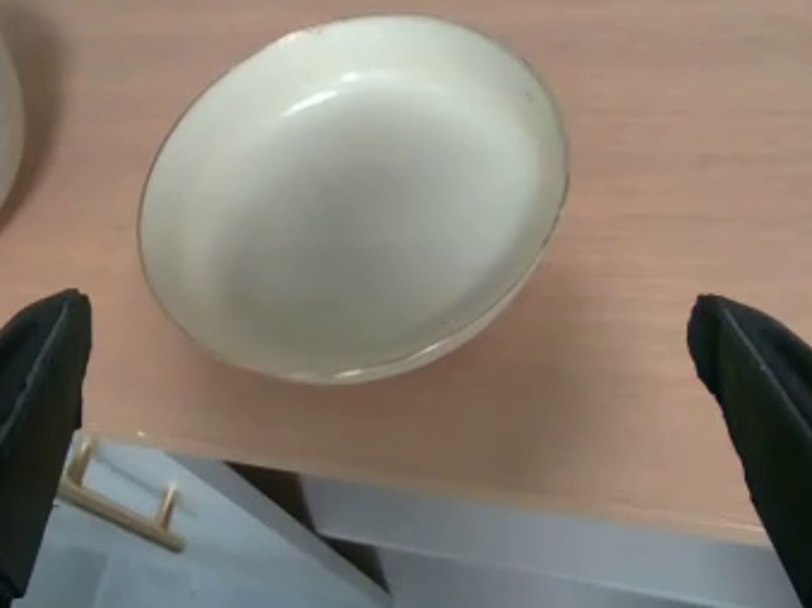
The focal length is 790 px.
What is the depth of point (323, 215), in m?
0.264
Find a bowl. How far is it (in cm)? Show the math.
Position in the image: (354, 188)
Edge pixels: (142, 200), (563, 200)
Size in the image = 563 - 142 = 421 px
Real size ≈ 13.4 cm
Distance = focal length * real size / size in the image = 790 * 13.4 / 421 = 25.1 cm
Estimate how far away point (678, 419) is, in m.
0.205
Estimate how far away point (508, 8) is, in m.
0.292
